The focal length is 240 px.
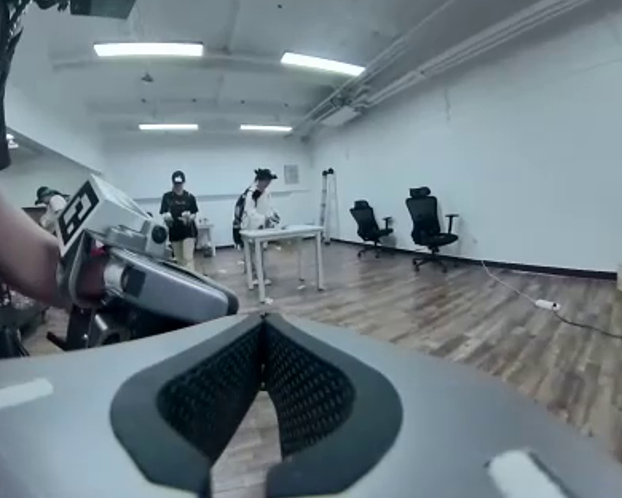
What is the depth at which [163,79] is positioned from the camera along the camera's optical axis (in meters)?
2.963

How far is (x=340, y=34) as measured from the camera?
2.808 metres

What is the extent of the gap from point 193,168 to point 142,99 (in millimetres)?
1840

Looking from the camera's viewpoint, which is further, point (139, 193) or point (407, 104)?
point (139, 193)

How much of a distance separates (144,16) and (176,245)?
10.017 ft

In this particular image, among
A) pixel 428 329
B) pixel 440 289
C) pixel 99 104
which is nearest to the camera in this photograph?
pixel 428 329

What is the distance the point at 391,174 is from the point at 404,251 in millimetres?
1356

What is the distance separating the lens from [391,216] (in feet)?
14.377

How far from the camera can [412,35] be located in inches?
97.58

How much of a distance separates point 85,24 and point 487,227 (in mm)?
5925

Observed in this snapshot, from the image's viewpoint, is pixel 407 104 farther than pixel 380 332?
Yes

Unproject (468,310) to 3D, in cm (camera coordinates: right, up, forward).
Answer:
(136.9, -56.8, 203.4)

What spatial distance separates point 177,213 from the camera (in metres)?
2.510

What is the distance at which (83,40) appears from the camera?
63.81 inches

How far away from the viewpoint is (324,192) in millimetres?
5795

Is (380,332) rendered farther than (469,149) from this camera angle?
No

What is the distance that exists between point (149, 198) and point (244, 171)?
7.494 ft

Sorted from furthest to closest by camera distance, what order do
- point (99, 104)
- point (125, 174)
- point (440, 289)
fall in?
point (125, 174), point (99, 104), point (440, 289)

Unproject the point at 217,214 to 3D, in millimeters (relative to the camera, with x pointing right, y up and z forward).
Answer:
(-2139, 753, 5282)

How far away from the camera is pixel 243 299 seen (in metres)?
2.729

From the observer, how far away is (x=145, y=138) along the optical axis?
4.117 metres

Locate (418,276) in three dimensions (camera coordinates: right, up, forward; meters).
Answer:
(1.364, -0.378, 3.096)

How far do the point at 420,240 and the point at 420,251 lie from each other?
2.010 feet
